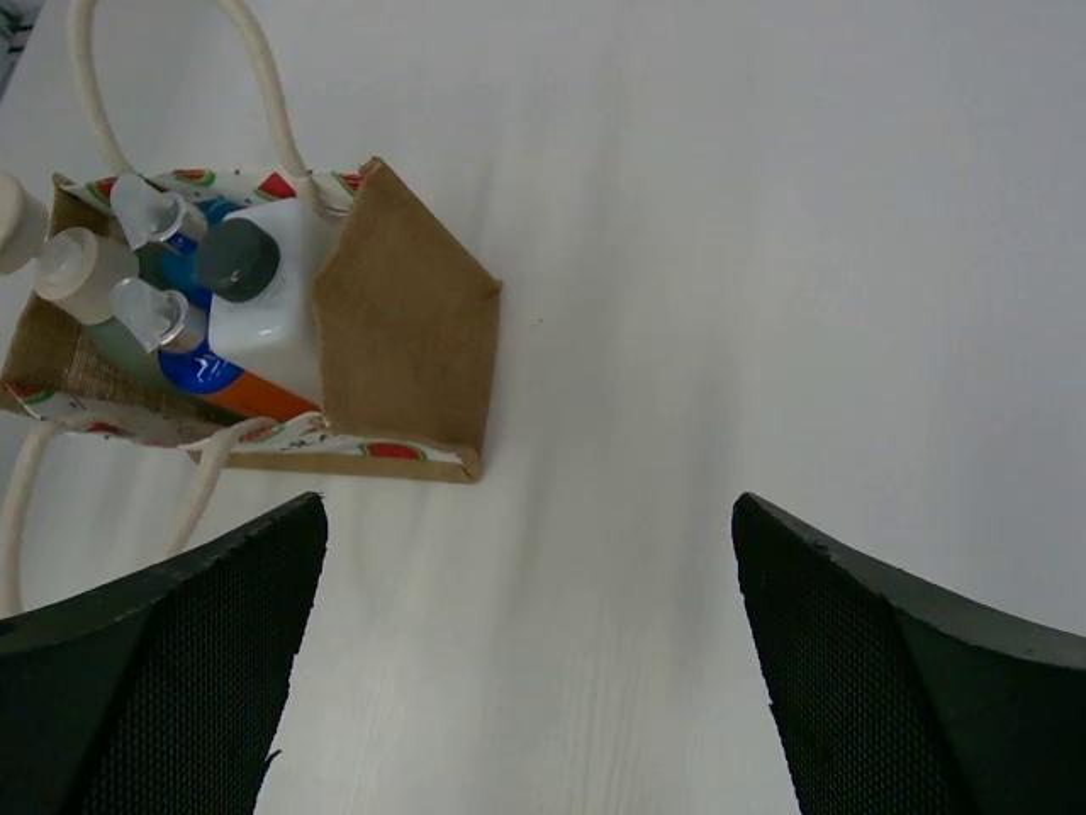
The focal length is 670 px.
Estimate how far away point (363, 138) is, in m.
0.527
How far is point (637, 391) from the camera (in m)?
0.403
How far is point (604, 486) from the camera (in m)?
0.393
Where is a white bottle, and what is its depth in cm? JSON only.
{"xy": [262, 258], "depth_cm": 28.4}
